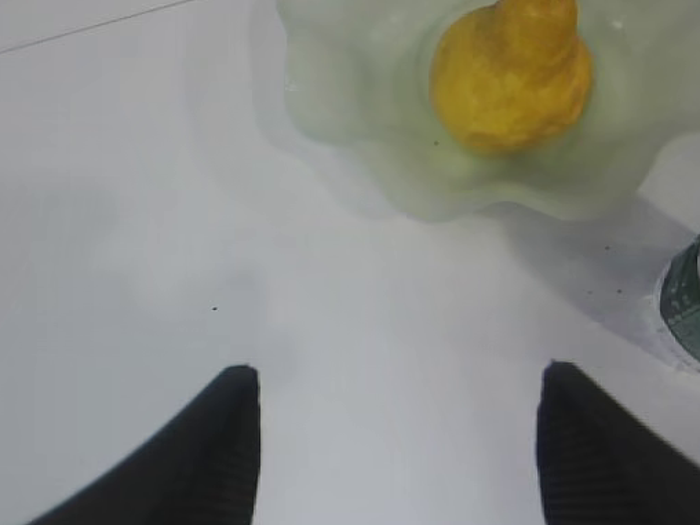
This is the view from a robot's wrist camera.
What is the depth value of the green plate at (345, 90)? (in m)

About 0.340 metres.

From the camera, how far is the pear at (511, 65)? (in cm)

About 28.1 centimetres.

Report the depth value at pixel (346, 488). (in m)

About 0.309 metres.

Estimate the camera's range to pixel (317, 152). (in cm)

About 36.2 centimetres.

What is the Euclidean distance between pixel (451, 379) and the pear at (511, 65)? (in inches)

About 5.6 inches.

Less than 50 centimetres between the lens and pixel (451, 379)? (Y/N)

Y.

